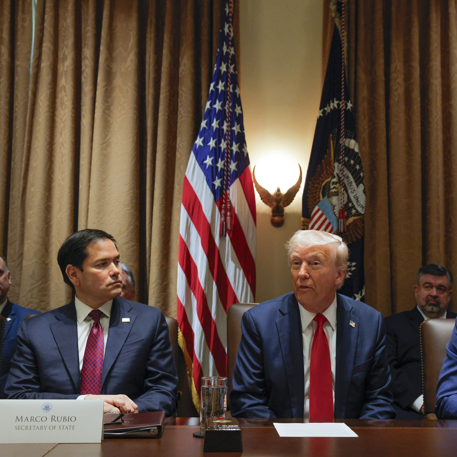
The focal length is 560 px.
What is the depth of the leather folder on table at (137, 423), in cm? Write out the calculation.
Edges: (103, 424), (164, 424)
Real size ~ 18.4 cm
Size in pixels = 164 - 103 = 61 px
Depth = focal length * real size / size in pixels = 560 * 18.4 / 61 = 168.9 cm
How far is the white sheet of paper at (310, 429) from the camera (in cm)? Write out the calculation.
Edges: (276, 429), (352, 430)
Real size ~ 23.7 cm
Size in pixels = sqrt((352 - 276)**2 + (430 - 429)**2) = 76 px
Depth = focal length * real size / size in pixels = 560 * 23.7 / 76 = 174.6 cm
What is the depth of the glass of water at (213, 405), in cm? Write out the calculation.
Edges: (203, 376), (203, 434)
Real size ~ 17.0 cm
Size in pixels = 434 - 376 = 58 px
Depth = focal length * real size / size in pixels = 560 * 17.0 / 58 = 164.1 cm
